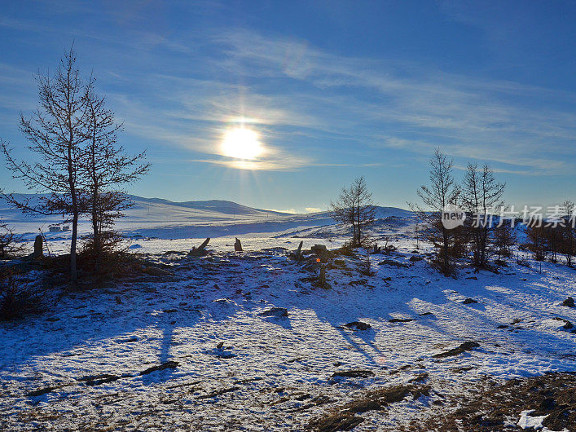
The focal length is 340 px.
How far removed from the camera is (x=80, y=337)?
11361 millimetres

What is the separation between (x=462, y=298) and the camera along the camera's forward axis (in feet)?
68.2

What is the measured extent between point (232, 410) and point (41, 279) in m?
13.4

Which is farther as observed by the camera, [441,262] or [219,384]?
[441,262]

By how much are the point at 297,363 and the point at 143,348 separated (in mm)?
4892

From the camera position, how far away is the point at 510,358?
10077 millimetres

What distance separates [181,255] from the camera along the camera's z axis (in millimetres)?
26065

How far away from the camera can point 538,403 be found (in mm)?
7163

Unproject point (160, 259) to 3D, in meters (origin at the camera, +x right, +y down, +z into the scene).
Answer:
(-8.76, 3.02, 23.46)

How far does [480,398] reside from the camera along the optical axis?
299 inches

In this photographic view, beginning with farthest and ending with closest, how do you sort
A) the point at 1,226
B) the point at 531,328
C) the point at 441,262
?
the point at 441,262
the point at 1,226
the point at 531,328

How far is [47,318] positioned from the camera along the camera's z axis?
12.7m

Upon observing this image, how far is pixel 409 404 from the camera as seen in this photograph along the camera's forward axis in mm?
7430

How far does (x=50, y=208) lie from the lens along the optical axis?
15779mm

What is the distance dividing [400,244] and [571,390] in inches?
1494

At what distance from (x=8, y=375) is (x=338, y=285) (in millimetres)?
16699

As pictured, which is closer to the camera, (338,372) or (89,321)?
(338,372)

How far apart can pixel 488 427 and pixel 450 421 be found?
0.66m

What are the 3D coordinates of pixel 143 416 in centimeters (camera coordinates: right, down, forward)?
(-291, 406, 692)

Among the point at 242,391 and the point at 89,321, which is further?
the point at 89,321

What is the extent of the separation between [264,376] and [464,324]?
10986 mm

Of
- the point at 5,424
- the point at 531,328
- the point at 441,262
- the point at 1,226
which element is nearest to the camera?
the point at 5,424

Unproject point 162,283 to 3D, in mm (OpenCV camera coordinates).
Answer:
(-6698, 3620, 18274)
